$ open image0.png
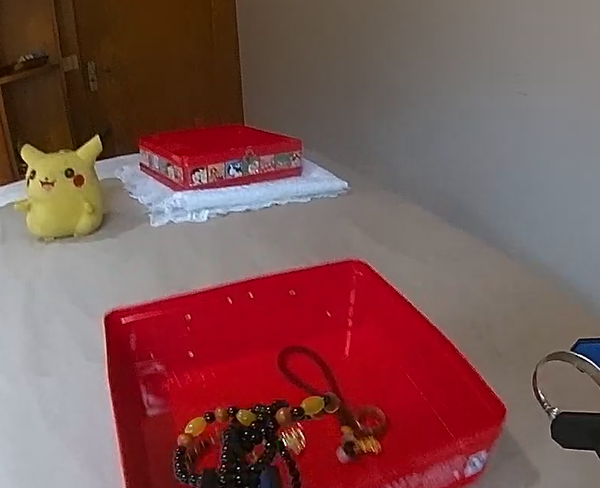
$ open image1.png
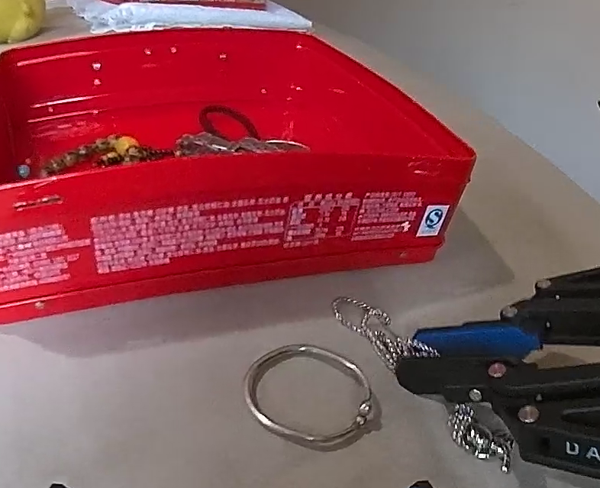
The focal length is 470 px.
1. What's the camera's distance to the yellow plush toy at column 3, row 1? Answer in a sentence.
The range from the camera to the yellow plush toy at column 3, row 1 is 0.49 m.
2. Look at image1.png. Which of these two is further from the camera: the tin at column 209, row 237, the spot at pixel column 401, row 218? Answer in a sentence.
Between the tin at column 209, row 237 and the spot at pixel column 401, row 218, the object deeper in the scene is the spot at pixel column 401, row 218.
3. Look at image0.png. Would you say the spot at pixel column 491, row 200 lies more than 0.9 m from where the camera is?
yep
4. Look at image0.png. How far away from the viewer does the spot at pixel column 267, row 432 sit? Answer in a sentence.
The distance from the camera to the spot at pixel column 267, row 432 is 0.13 m.
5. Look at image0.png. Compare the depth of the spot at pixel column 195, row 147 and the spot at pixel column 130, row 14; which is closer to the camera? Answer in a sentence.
Between the spot at pixel column 130, row 14 and the spot at pixel column 195, row 147, the nearer to the camera turns out to be the spot at pixel column 195, row 147.
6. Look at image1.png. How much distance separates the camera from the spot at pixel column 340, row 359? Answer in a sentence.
The camera is separated from the spot at pixel column 340, row 359 by 0.19 m.
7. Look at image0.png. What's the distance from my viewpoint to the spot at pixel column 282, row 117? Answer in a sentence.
The camera is separated from the spot at pixel column 282, row 117 by 2.44 m.
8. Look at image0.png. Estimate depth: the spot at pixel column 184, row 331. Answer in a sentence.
Seen from the camera, the spot at pixel column 184, row 331 lies at a depth of 0.41 m.
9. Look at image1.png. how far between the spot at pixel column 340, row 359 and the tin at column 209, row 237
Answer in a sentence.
A string stretched from the spot at pixel column 340, row 359 to the tin at column 209, row 237 would measure 0.07 m.
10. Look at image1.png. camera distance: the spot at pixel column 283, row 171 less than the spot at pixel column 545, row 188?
yep
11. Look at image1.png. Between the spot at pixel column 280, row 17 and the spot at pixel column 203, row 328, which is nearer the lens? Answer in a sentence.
Of the spot at pixel column 203, row 328 and the spot at pixel column 280, row 17, nearest the camera position is the spot at pixel column 203, row 328.
